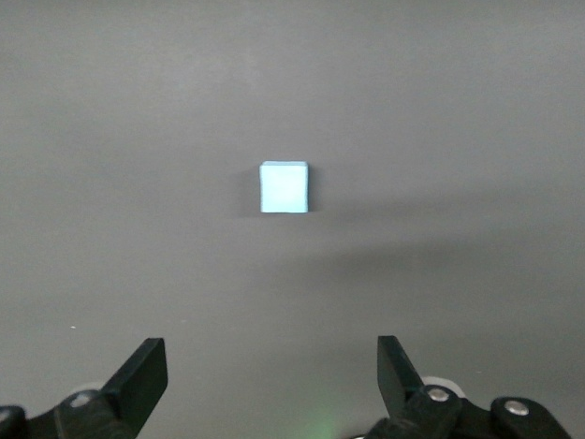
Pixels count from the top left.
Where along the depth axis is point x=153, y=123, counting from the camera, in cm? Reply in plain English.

The distance between the lens and point x=153, y=123 is 50.9 centimeters.

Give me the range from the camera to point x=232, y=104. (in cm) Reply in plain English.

In this image, the depth of point x=232, y=104 is roughly 50.2 centimeters.

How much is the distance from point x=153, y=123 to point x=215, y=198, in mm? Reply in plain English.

distance from point x=153, y=123 to point x=215, y=198 is roughly 136 millimeters

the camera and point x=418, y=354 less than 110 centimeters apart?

yes

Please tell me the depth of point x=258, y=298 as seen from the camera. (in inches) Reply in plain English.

The distance from the camera to point x=258, y=298 is 22.7 inches.

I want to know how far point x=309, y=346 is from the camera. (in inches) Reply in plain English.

From the viewpoint of this photo, point x=309, y=346 is 23.5 inches away.

